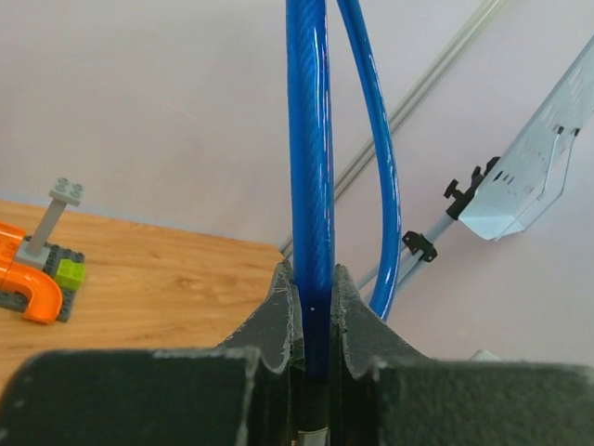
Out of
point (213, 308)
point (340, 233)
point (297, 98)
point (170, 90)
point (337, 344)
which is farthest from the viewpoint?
point (340, 233)

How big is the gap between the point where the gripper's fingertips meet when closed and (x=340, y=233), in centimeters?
87.8

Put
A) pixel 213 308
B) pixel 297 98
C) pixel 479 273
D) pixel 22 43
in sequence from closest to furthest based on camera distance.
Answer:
pixel 297 98 → pixel 22 43 → pixel 213 308 → pixel 479 273

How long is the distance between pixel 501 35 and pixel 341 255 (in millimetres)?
607

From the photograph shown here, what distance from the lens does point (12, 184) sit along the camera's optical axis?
614 mm

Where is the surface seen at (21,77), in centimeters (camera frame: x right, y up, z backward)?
(-35.0, 18.5, -53.2)

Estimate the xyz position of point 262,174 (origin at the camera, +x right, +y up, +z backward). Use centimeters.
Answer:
(-7.4, 10.6, -88.1)

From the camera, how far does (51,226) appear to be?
1.644 ft

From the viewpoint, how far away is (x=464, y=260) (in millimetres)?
802

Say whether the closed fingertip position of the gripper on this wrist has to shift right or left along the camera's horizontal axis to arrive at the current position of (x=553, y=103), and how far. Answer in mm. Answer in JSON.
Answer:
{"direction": "right", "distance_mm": 262}

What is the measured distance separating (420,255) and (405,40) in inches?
18.13

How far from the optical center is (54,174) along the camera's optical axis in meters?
0.64

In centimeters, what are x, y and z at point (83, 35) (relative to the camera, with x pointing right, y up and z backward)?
(-27.7, 24.3, -53.7)

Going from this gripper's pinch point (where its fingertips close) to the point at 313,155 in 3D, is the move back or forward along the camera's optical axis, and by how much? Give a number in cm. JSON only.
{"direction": "back", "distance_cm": 3.9}

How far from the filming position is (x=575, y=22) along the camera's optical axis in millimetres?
737

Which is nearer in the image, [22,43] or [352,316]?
[352,316]

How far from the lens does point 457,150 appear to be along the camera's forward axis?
0.85 meters

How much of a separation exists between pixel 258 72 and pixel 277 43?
0.196ft

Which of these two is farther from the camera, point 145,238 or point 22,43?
point 145,238

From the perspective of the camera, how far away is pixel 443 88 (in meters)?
0.89

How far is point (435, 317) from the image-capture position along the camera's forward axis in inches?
32.36

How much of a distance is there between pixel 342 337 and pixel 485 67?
92.2cm

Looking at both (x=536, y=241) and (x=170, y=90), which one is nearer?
(x=170, y=90)

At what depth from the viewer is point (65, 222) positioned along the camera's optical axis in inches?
25.89

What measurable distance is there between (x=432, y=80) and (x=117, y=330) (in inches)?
31.61

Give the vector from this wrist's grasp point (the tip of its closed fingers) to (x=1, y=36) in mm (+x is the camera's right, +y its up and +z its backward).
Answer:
(-357, 239, -347)

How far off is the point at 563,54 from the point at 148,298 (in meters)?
0.88
